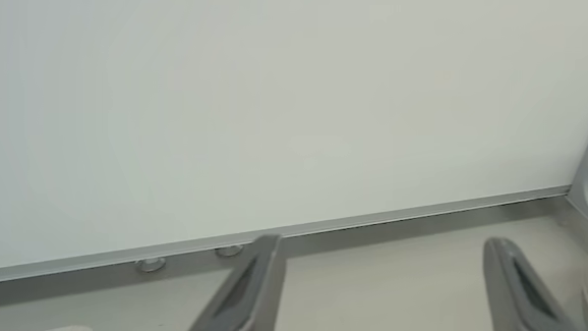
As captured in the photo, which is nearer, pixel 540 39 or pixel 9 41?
pixel 9 41

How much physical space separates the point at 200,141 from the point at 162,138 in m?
0.039

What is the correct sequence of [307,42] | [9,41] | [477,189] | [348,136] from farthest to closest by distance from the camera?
[477,189] → [348,136] → [307,42] → [9,41]

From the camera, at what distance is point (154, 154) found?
1.856 ft

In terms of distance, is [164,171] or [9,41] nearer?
[9,41]

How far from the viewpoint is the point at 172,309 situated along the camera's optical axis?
649 mm

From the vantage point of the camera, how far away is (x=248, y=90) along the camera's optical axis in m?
0.548

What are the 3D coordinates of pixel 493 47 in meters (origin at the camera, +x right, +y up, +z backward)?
(0.241, 0.143, -0.587)

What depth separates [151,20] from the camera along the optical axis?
490 millimetres

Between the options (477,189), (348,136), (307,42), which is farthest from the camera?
(477,189)

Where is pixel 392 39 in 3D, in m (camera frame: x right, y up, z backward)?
(0.109, 0.138, -0.553)

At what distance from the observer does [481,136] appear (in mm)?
659

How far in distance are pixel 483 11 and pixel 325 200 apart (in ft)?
0.971

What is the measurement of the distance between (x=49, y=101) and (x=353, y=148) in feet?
1.063

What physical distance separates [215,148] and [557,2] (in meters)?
0.437

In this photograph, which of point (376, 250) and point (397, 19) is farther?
point (376, 250)

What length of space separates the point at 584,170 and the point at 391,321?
1.315 feet

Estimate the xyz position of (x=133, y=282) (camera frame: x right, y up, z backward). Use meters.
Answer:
(-0.212, -0.157, -0.686)

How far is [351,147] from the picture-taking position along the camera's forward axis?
0.618 metres

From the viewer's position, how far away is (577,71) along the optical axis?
635 mm

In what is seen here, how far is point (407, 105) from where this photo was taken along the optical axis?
1.984 feet

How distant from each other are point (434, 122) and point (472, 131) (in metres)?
0.064

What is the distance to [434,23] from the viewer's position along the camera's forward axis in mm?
554
